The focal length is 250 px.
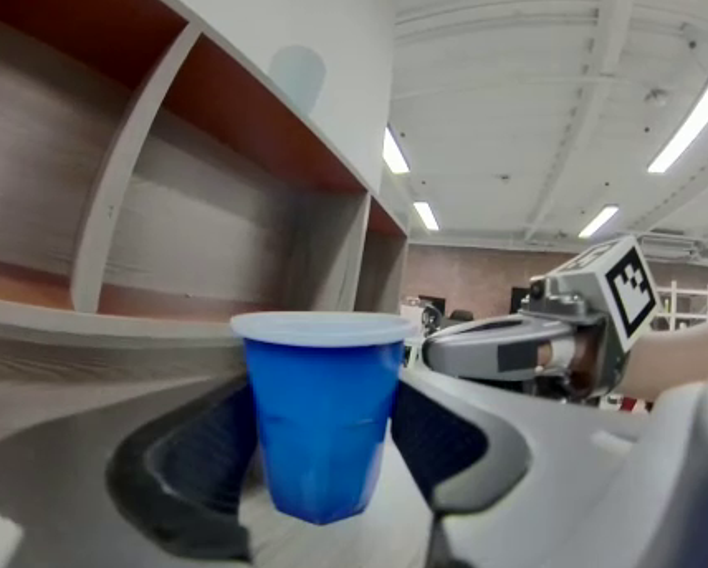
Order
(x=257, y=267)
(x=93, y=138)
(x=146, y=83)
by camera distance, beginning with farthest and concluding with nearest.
(x=257, y=267), (x=93, y=138), (x=146, y=83)

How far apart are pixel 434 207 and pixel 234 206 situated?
426.2 centimetres

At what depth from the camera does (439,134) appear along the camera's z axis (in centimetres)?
233.2

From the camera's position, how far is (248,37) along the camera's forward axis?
0.25 meters

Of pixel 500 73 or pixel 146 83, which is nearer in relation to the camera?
pixel 146 83

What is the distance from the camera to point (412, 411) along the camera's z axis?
80mm

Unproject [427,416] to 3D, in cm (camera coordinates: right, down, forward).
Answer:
(2.3, 4.0, 7.2)

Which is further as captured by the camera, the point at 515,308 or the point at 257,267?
the point at 515,308

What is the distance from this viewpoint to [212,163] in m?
0.26

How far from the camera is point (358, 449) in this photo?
7.9 centimetres

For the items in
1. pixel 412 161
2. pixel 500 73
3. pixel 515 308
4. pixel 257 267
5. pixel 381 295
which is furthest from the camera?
pixel 515 308

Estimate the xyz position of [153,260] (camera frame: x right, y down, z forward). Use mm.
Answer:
(-215, -21, 217)

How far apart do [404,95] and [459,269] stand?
3595 mm

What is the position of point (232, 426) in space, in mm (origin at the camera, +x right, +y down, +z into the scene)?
(-38, 48, 71)

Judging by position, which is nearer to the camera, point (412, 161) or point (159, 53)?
point (159, 53)

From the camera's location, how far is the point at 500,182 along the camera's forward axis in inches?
117.34

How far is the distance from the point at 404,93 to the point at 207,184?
7.569ft

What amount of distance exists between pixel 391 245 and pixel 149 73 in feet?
1.84

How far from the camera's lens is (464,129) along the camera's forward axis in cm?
218.6

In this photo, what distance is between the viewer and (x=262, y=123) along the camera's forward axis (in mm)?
222

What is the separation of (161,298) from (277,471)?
23.5 centimetres

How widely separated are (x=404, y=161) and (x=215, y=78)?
93.64 inches

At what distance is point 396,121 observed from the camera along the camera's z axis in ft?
7.34
